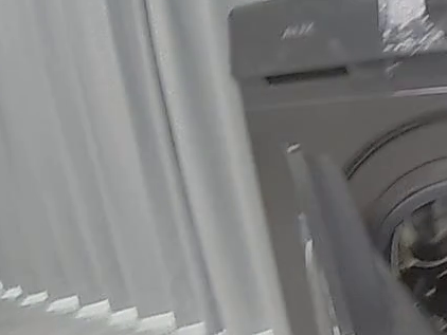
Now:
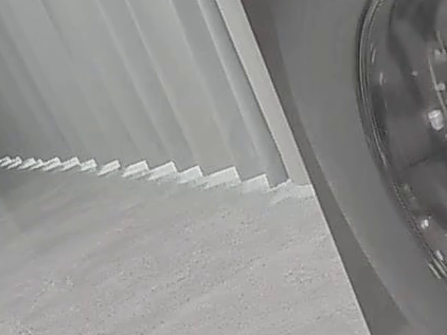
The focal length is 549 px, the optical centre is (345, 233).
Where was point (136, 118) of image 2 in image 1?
[75, 256]
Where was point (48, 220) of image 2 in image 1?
out of view
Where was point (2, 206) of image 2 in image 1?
out of view
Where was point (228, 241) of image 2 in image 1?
out of view
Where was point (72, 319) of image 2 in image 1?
out of view
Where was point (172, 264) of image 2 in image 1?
out of view
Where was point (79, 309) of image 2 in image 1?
out of view
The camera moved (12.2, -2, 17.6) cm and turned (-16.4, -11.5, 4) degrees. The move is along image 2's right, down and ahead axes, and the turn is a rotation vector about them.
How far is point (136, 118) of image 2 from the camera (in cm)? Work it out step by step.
Match in image 1: (75, 256)
Lens distortion: too large to triangulate
Depth ≈ 180.3 cm
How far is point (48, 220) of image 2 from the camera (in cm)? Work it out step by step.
Match in image 1: out of view, so can't triangulate
Depth ≈ 196.6 cm
